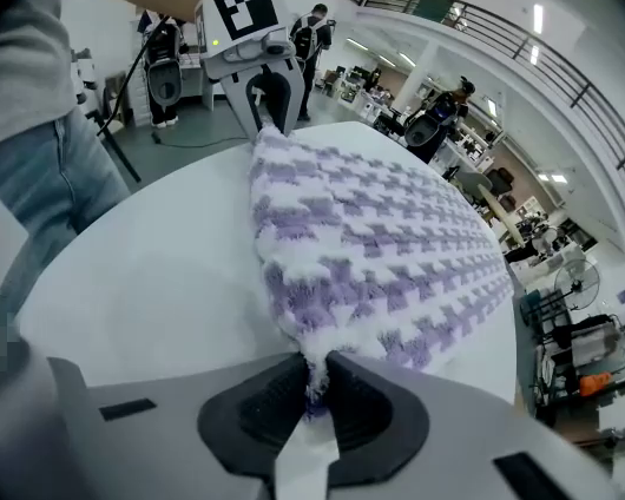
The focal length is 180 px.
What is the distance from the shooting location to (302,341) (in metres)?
0.105

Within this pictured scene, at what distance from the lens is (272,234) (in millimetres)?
141

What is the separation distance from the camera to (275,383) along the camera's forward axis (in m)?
0.071

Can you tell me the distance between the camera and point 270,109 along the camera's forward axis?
23.1 centimetres

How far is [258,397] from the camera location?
59 mm

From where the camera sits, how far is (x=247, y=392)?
0.059 m

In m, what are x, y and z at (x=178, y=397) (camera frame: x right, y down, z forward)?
(-0.050, 0.053, 0.044)

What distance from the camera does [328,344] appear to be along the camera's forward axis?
10.8 cm

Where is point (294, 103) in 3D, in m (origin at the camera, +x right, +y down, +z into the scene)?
(-0.026, -0.210, 0.221)

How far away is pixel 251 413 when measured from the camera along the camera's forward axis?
5.4 cm

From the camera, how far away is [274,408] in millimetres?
67

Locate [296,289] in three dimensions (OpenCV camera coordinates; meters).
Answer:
(-0.011, 0.027, 0.122)

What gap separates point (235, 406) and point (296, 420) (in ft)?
0.210
